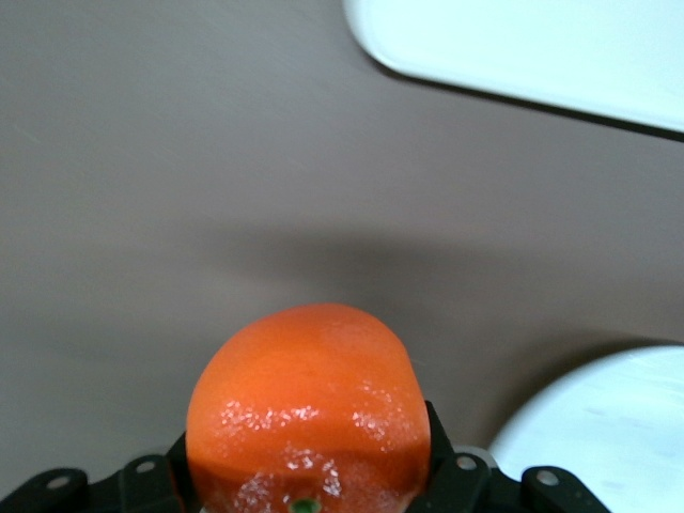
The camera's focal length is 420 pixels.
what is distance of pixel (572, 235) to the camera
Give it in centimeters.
26.4
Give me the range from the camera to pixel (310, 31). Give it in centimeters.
22.7
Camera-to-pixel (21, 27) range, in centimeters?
22.1
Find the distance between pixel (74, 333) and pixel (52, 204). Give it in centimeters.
8.5
